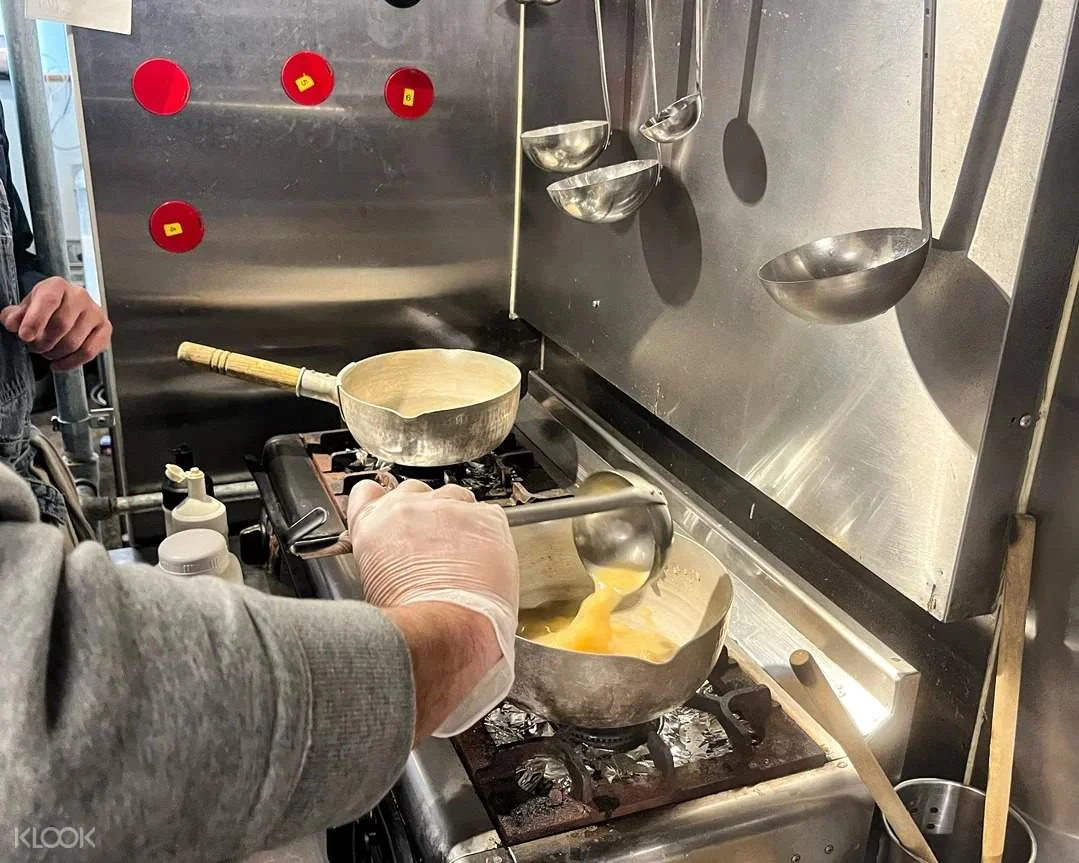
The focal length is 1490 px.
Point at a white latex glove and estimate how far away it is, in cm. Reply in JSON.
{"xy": [441, 569], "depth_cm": 111.7}
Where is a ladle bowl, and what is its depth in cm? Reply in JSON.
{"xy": [848, 275], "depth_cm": 115.4}
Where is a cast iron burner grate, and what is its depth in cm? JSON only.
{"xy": [631, 756], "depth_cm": 122.6}
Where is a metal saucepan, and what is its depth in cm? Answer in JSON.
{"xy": [399, 397], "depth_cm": 176.1}
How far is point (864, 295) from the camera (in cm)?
115.9
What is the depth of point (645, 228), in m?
1.572
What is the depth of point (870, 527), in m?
1.279
